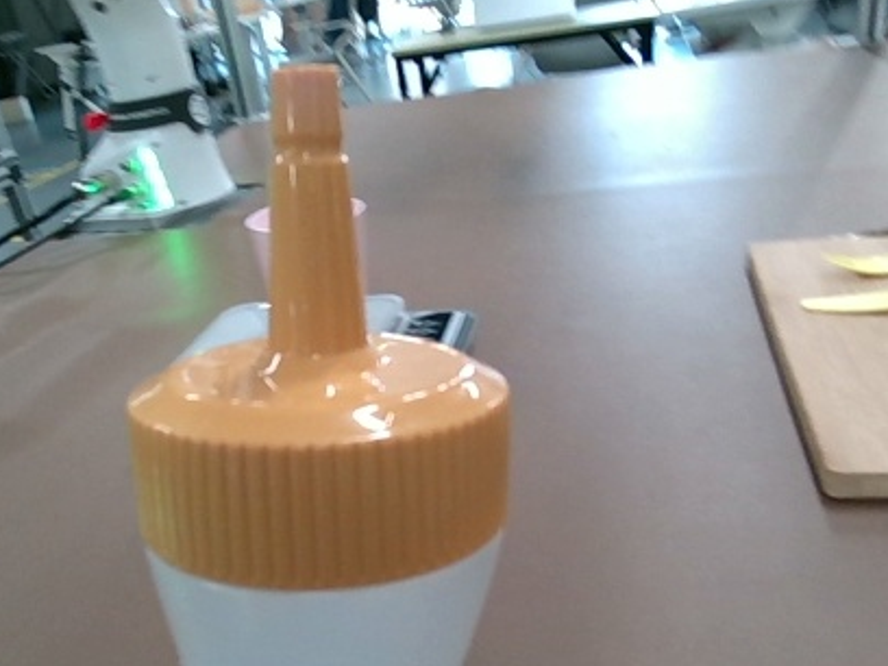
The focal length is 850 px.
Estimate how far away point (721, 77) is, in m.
1.378
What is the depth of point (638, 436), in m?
0.483
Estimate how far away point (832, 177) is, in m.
0.836
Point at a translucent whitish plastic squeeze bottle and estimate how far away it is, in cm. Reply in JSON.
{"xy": [323, 464], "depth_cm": 8.6}
